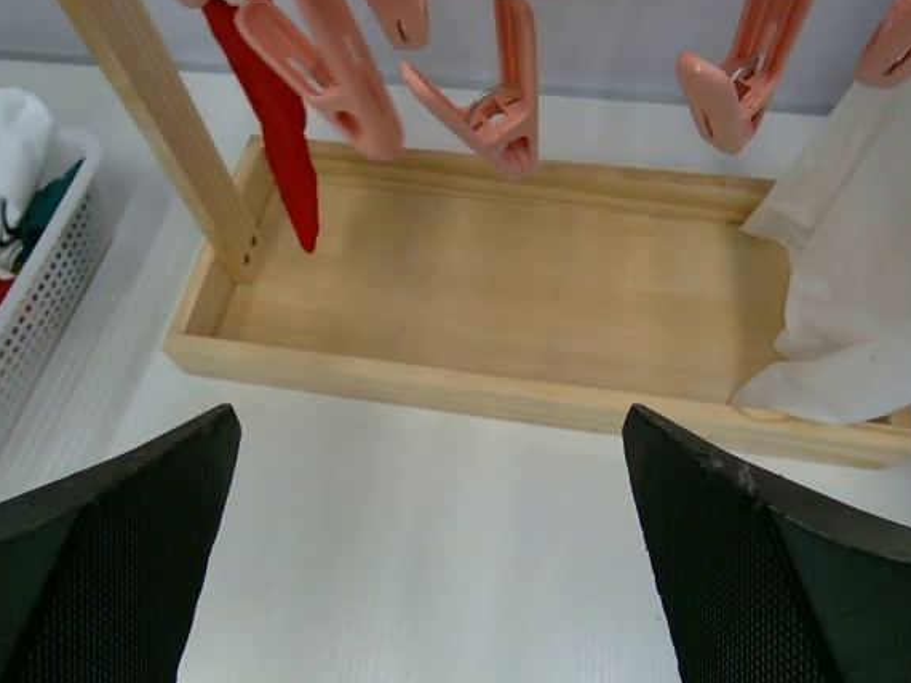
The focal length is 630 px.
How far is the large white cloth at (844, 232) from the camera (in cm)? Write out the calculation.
Physical size ≈ 23.1 cm
Opposite edges: (844, 98), (844, 423)
Apparent size = 423 − 98 = 325 px
Depth = focal length × physical size / apparent size = 630 × 23.1 / 325 = 44.8 cm
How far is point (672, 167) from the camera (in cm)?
62.8
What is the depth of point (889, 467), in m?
0.474
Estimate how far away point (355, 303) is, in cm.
56.7
